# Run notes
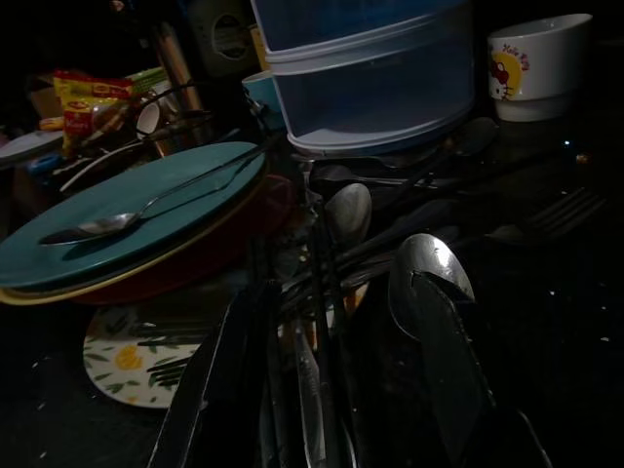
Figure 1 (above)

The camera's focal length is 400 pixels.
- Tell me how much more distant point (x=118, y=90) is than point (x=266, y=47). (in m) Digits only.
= 0.456
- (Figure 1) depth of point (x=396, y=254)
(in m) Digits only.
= 0.227
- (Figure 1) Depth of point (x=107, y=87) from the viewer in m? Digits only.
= 0.873
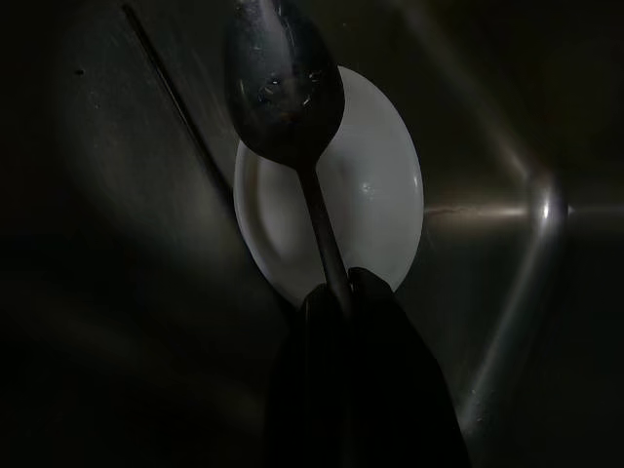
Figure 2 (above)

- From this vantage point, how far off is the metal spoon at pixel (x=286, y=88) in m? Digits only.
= 0.112
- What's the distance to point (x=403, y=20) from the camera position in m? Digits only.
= 0.280
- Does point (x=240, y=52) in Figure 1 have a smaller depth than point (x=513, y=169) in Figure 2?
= No
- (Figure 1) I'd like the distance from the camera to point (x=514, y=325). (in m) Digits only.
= 0.177
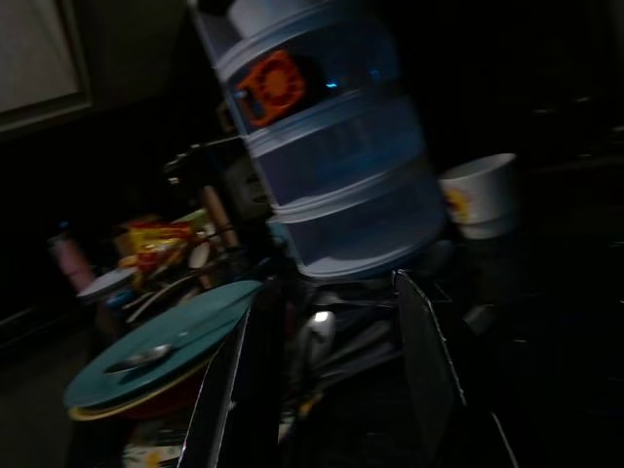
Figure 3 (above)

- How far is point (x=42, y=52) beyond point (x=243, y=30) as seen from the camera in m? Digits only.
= 0.463
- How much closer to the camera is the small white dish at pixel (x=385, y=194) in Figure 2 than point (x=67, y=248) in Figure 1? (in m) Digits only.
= 0.057
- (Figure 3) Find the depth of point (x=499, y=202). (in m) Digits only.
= 0.437
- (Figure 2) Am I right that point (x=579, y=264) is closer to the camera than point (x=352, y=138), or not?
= No
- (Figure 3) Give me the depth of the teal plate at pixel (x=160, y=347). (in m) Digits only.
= 0.400
